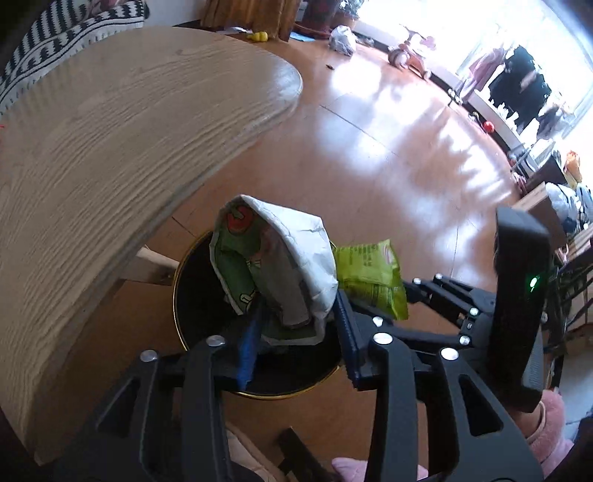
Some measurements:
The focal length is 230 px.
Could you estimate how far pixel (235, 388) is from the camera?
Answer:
About 0.06 meters
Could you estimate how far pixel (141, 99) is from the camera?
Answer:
About 0.11 meters
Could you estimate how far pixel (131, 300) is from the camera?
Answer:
About 0.43 meters
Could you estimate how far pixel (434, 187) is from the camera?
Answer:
About 0.95 meters
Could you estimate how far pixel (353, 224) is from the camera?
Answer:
About 0.71 meters
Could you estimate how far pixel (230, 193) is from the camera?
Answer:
About 0.63 meters
